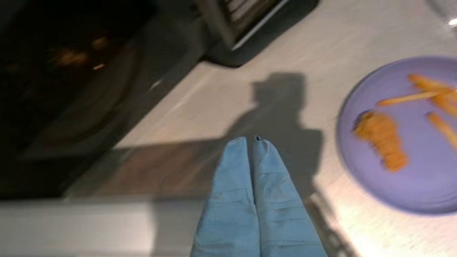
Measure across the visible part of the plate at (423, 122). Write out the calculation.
Physical span ≈ 19.9 cm
Endpoints: (423, 56), (423, 213)
Span in the image = 213 - 56 = 157 px
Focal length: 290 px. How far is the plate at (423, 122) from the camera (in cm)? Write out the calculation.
Distance = focal length × physical span / span in the image = 290 × 19.9 / 157 = 36.8 cm
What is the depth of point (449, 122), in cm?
37.2
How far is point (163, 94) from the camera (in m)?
0.48
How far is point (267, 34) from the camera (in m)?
0.43
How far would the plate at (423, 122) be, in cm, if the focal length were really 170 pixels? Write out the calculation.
Distance = focal length × physical span / span in the image = 170 × 19.9 / 157 = 21.5 cm
